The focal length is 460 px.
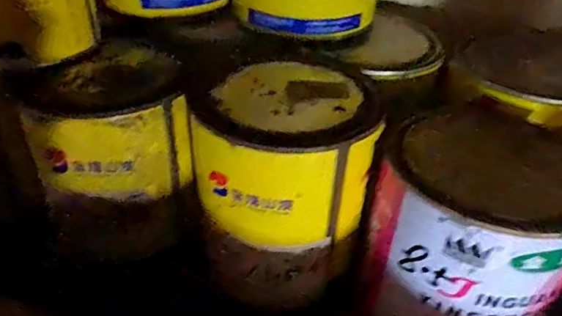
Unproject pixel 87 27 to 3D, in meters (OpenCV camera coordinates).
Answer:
(-0.109, -0.073, 0.261)

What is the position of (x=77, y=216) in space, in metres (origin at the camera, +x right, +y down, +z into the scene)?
(-0.113, 0.032, 0.254)

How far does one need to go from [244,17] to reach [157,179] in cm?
12.4

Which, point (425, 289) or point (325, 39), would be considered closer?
point (425, 289)

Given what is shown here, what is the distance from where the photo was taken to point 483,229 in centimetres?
18.3

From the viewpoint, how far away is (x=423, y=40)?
30.9cm

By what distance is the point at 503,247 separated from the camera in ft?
0.602

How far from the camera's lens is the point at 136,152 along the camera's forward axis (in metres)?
0.234

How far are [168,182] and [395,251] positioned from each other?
0.128 metres

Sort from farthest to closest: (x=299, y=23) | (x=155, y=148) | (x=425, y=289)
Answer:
1. (x=299, y=23)
2. (x=155, y=148)
3. (x=425, y=289)

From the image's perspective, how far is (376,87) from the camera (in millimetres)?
252

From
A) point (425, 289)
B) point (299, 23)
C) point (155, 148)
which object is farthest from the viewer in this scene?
point (299, 23)

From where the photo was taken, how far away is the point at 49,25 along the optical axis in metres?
0.245

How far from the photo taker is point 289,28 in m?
0.292

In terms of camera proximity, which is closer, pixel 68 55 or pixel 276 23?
pixel 68 55

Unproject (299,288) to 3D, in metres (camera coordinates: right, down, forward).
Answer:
(0.010, 0.072, 0.252)

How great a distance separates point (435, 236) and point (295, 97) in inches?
3.75

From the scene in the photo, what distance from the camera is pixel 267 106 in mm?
227

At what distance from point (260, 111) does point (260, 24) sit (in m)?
0.096

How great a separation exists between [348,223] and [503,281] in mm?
77

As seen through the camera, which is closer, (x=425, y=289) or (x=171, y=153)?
(x=425, y=289)

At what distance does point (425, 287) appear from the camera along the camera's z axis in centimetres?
20.9
